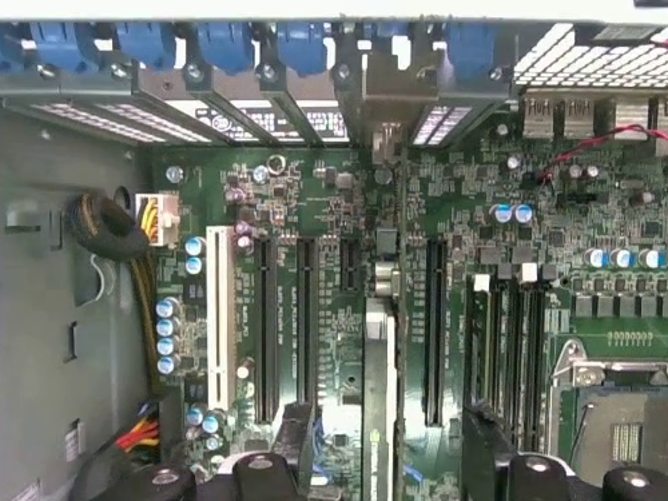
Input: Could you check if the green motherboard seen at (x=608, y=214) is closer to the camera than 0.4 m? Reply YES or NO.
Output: YES
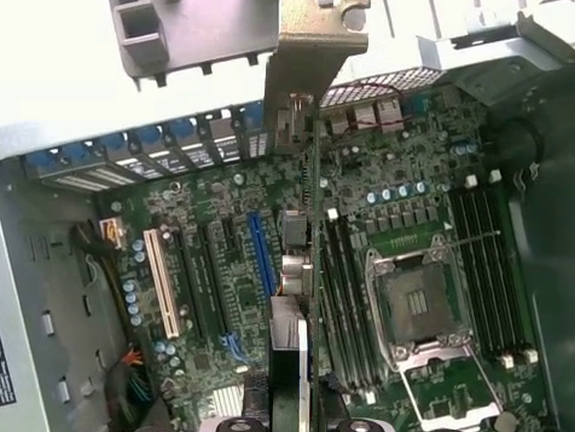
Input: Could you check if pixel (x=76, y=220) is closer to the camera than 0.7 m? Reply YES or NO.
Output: YES
